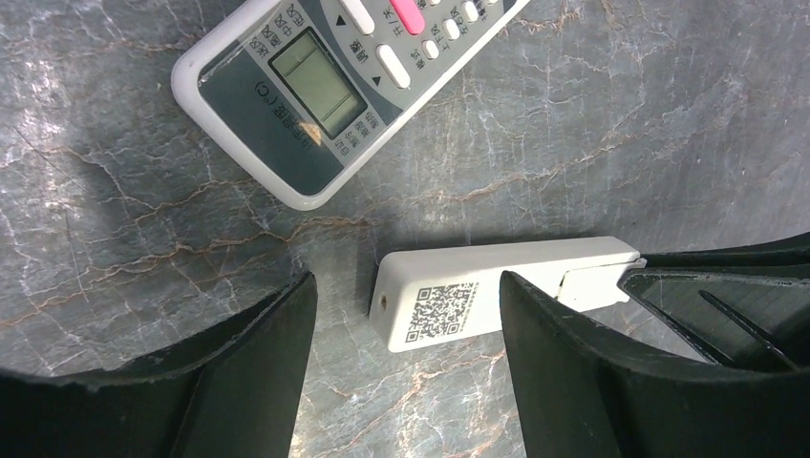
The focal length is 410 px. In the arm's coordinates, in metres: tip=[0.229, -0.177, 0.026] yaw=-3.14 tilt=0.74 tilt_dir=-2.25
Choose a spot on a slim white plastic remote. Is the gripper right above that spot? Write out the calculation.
Slim white plastic remote: pixel (434, 301)
Going straight down, the gripper lands at: (406, 281)
Gap right in the image ≈ 0.011 m
Gap up in the image ≈ -0.010 m
Image right, in the arm's axes = (cos(yaw), sin(yaw)) = (cos(-3.14), sin(-3.14)) = (-1.000, -0.002)
Image up, in the arm's axes = (-sin(yaw), cos(yaw)) = (0.002, -1.000)
Move = gap right × image right + gap up × image up = 0.011 × (-1.000, -0.002) + (-0.010) × (0.002, -1.000) = (-0.011, 0.010) m
New position = tip + move = (0.229, -0.177) + (-0.011, 0.010) = (0.218, -0.167) m
Distance to move = √((-0.011)² + 0.010²) = 0.015 m
Lined up (within 0.02 m)? 0.015 < 0.02, so yes
